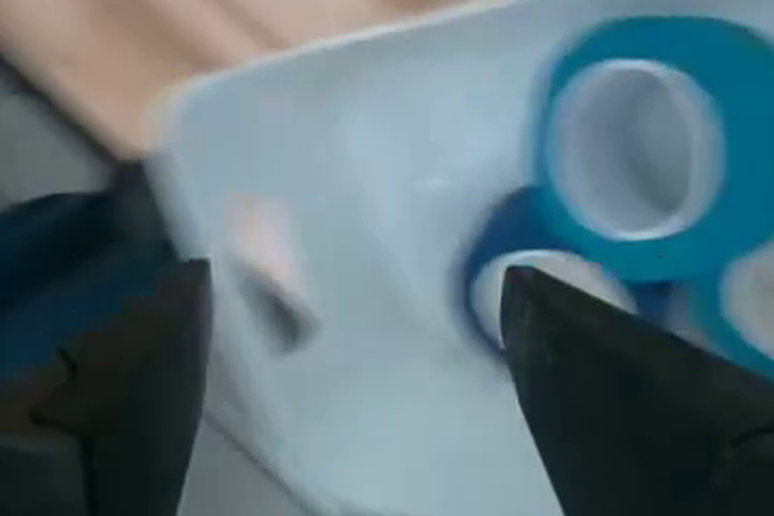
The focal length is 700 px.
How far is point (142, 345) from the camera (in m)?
0.07
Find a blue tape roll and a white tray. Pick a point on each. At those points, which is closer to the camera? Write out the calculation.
Blue tape roll: at (695, 59), depth ≈ 15.3 cm
White tray: at (366, 127), depth ≈ 24.2 cm
Compare the depths: 15.3 < 24.2
Closer: blue tape roll
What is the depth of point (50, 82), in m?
0.33
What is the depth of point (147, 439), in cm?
7.5
